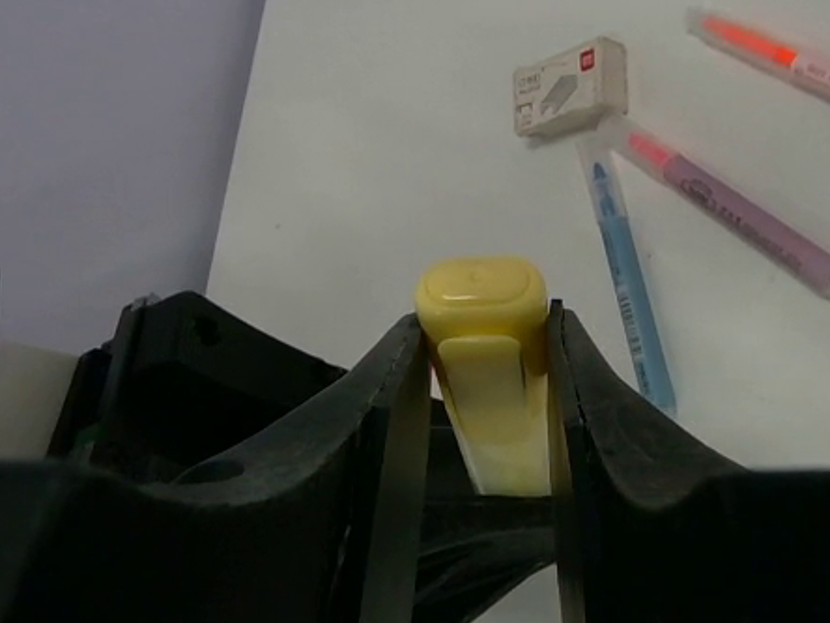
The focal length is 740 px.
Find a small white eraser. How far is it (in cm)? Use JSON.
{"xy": [569, 90], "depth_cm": 31.0}
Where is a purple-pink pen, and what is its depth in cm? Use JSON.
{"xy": [668, 165], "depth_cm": 27.7}
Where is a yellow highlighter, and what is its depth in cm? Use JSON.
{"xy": [481, 305], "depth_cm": 12.6}
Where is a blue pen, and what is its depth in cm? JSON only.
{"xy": [643, 313], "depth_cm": 28.1}
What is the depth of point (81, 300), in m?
0.57
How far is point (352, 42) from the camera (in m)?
0.47
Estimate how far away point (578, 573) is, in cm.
7.2
